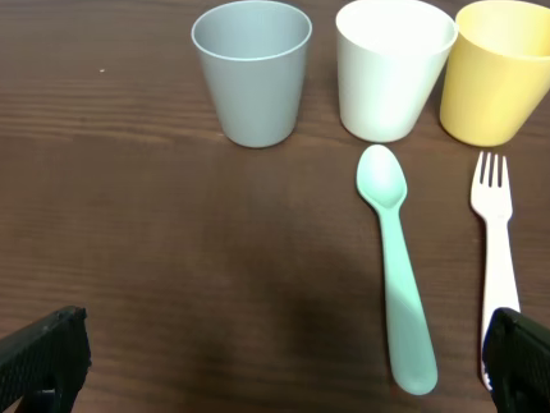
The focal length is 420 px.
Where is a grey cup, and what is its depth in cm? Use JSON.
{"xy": [250, 33], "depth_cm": 30.1}
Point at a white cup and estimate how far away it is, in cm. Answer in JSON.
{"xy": [395, 30], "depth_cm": 30.4}
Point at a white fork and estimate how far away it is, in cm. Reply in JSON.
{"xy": [489, 188], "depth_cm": 28.0}
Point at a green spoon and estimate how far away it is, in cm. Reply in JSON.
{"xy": [381, 178], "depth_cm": 28.1}
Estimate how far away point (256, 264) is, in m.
0.25
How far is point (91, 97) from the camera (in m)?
0.36
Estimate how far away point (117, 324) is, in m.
0.23
